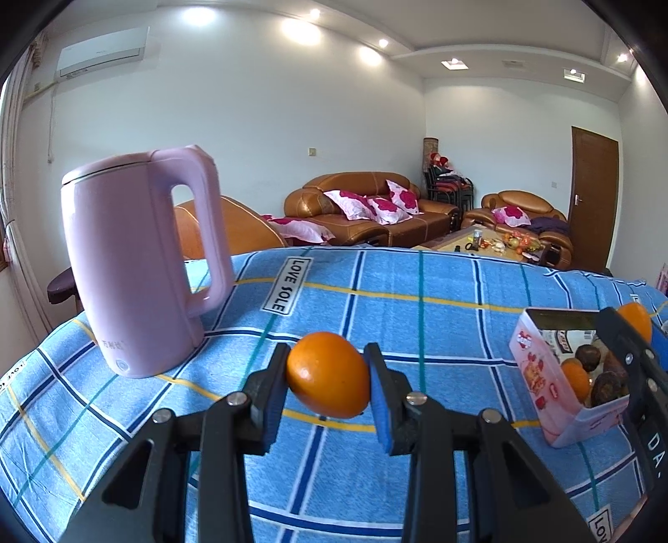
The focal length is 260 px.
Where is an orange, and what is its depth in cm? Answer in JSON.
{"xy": [328, 374], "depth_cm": 9.4}
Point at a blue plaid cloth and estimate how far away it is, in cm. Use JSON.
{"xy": [439, 313], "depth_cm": 26.6}
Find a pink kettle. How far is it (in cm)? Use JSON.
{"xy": [142, 312], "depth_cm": 19.3}
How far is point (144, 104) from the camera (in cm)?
122.1
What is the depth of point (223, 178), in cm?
194.5
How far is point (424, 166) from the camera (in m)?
3.687
